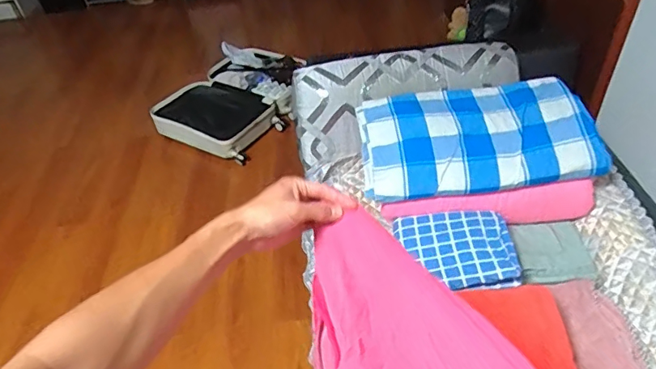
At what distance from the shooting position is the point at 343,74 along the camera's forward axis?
1473 mm

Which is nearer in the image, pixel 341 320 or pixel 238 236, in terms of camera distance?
pixel 238 236

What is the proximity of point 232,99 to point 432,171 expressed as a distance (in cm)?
150.0

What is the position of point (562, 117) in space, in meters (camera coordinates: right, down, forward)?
(0.585, -0.167, 1.210)

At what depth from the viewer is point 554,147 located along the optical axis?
1.187 m

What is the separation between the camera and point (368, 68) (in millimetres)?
1471

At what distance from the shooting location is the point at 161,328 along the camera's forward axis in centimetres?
42.8

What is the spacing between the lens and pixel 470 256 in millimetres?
1113

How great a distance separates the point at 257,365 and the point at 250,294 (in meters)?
0.282

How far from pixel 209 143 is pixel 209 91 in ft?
1.277

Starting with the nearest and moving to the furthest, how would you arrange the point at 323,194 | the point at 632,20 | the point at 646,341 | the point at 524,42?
the point at 323,194
the point at 646,341
the point at 632,20
the point at 524,42

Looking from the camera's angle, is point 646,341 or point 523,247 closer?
point 646,341

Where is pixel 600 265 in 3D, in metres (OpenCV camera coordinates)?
(0.648, 0.194, 1.153)

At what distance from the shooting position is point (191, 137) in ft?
7.287

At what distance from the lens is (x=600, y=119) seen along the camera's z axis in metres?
1.448

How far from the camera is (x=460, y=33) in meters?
1.762

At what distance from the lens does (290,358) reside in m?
1.530

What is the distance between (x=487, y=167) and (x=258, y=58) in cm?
174.1

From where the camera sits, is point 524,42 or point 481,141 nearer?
point 481,141

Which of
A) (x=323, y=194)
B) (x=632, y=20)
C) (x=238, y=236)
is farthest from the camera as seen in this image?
(x=632, y=20)

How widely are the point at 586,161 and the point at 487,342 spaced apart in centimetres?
86.7

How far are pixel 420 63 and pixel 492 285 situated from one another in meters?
0.732

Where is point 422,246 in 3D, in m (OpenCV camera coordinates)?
(0.229, 0.150, 1.176)
